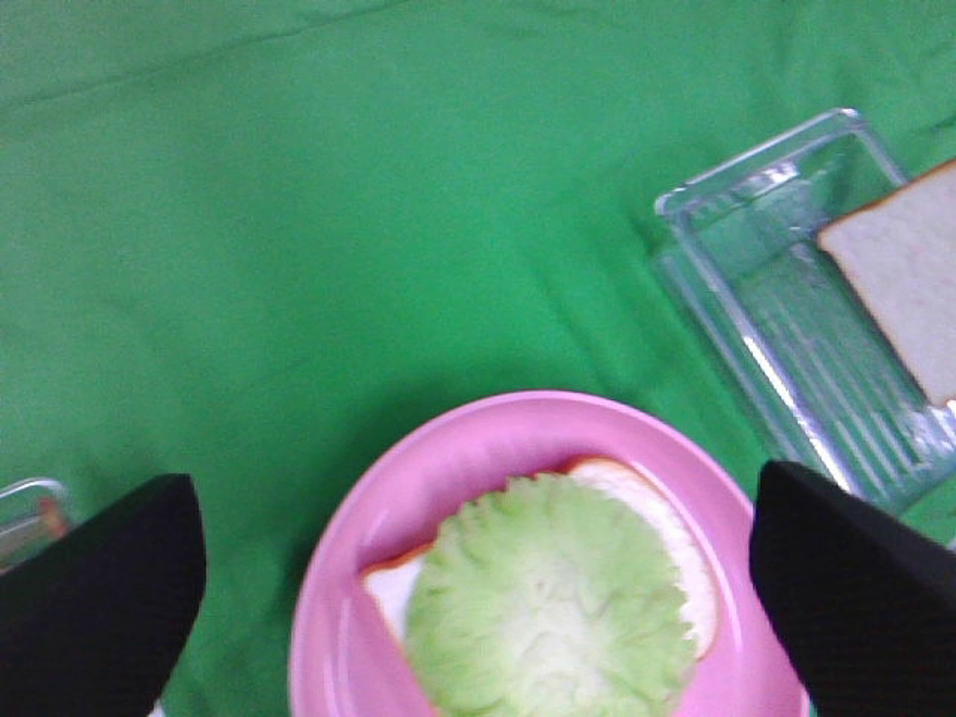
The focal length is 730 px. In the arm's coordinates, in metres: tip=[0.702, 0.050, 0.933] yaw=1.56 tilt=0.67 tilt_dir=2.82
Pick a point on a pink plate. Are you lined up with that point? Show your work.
Pink plate: at (350, 671)
Spot straight below the gripper: (354, 523)
Offset right in the picture ~ 0.004 m
Offset up in the picture ~ -0.055 m
Picture right, in the arm's axes = (cos(yaw), sin(yaw)) = (cos(1.56), sin(1.56)) = (0.011, 1.000)
Picture up, in the arm's axes = (-sin(yaw), cos(yaw)) = (-1.000, 0.011)
Move = offset right * picture right + offset up * picture up = 0.004 * (0.011, 1.000) + (-0.055) * (-1.000, 0.011) = (0.055, 0.003) m
Target = tip + move = (0.702, 0.050) + (0.055, 0.003) = (0.757, 0.053) m
Length of the move = sqrt(0.055**2 + 0.003**2) = 0.055 m
Lined up (within 0.02 m)? 0.055 >= 0.02, so no
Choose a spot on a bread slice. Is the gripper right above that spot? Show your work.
Bread slice: at (891, 247)
Spot straight below the gripper: (354, 523)
Offset right in the picture ~ 0.261 m
Offset up in the picture ~ 0.139 m
Picture right, in the arm's axes = (cos(yaw), sin(yaw)) = (cos(1.56), sin(1.56)) = (0.011, 1.000)
Picture up, in the arm's axes = (-sin(yaw), cos(yaw)) = (-1.000, 0.011)
Move = offset right * picture right + offset up * picture up = 0.261 * (0.011, 1.000) + 0.139 * (-1.000, 0.011) = (-0.136, 0.263) m
Target = tip + move = (0.702, 0.050) + (-0.136, 0.263) = (0.566, 0.313) m
Length of the move = sqrt((-0.136)**2 + 0.263**2) = 0.296 m
Lined up (within 0.02 m)? 0.296 >= 0.02, so no
